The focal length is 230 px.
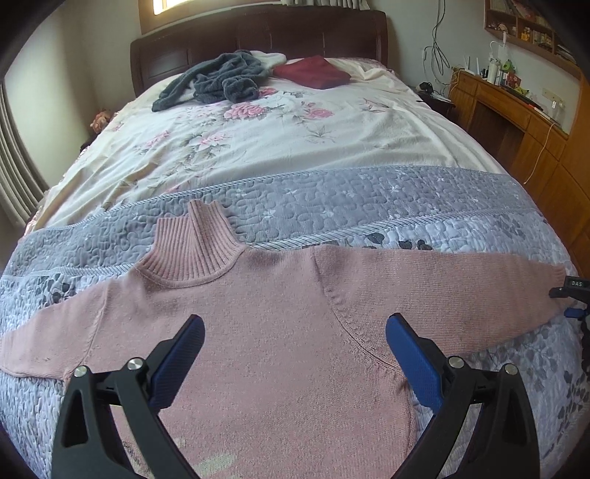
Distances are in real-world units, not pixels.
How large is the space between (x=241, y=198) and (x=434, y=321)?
1.171 feet

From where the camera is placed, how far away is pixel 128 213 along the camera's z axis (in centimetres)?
36.2

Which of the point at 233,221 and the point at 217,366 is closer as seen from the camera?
the point at 217,366

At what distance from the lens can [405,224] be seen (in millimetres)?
308

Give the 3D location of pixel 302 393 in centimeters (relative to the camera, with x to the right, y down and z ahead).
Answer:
(0.8, 13.8, 18.9)

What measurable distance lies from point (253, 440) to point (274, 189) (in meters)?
0.377

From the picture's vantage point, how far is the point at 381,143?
1.515 feet

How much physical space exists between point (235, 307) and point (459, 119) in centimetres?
207.7

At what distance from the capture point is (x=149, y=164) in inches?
18.70

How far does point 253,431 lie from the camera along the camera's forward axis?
0.545ft

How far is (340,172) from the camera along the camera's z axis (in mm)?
400

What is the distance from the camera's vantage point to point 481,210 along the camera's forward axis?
310mm

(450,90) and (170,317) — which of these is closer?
(170,317)

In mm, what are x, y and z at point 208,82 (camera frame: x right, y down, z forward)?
(-373, -726, 724)

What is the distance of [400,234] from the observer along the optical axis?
0.974 ft

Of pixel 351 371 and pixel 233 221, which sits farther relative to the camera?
pixel 233 221

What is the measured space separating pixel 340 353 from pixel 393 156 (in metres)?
0.409

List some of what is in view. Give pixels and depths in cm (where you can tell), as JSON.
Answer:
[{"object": "bed", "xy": [295, 129], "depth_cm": 53.9}, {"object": "grey quilt", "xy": [332, 199], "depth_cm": 35.6}, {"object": "headboard", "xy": [258, 41]}, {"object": "floral sheet", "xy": [258, 140], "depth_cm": 51.8}]
